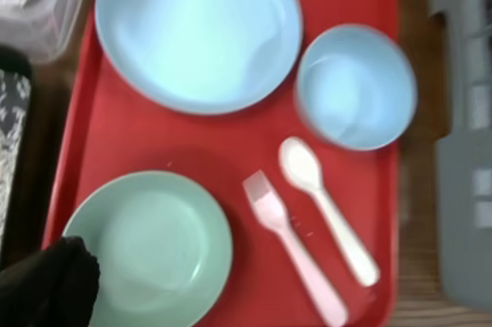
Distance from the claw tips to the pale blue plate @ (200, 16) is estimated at 13.8 inches.
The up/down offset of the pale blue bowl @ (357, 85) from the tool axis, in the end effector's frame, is 4.1 inches down.
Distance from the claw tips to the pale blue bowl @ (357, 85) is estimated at 14.2 inches.
